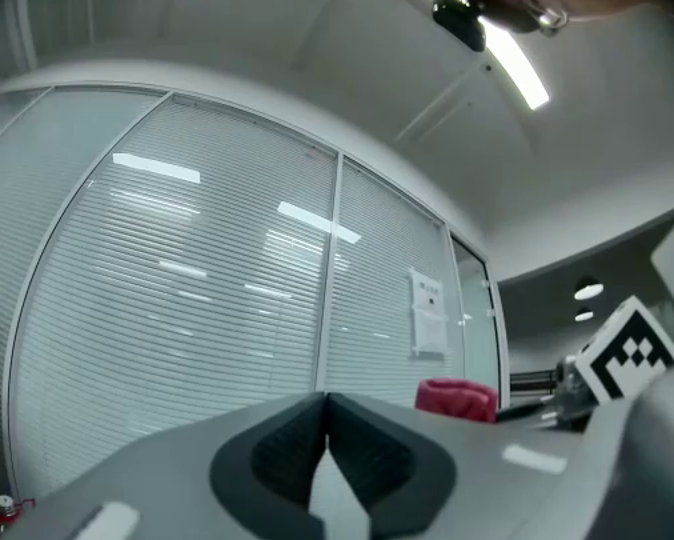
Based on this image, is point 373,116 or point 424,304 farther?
point 373,116

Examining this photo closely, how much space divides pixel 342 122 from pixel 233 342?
73.53 inches

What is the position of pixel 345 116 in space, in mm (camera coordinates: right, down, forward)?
(100, -1417, 1646)

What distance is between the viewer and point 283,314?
0.750 meters

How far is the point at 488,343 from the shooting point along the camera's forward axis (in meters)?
1.772

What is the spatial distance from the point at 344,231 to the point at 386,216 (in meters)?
0.432

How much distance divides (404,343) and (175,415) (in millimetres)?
1077

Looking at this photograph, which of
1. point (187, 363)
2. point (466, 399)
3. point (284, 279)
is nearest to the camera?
point (466, 399)

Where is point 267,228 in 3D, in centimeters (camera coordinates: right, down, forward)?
(-30.2, -18.5, 84.2)

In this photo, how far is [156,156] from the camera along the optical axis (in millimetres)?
675

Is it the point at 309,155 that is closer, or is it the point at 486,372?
the point at 309,155

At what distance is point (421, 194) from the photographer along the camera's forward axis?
5.862ft

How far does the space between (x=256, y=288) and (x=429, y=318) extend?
1.056 m

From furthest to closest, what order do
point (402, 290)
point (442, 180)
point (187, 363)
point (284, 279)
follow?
point (442, 180), point (402, 290), point (284, 279), point (187, 363)

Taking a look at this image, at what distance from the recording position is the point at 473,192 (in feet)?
9.029

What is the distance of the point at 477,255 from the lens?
7.067 ft

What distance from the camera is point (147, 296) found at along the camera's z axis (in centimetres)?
51.2

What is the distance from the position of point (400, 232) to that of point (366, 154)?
72.6 cm

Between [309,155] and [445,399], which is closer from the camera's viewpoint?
[445,399]

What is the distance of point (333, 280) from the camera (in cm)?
92.9

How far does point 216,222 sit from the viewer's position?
73.3cm

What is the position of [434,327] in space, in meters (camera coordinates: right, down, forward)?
(0.645, 0.363, 1.219)

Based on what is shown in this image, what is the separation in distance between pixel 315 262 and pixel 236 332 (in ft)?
1.491
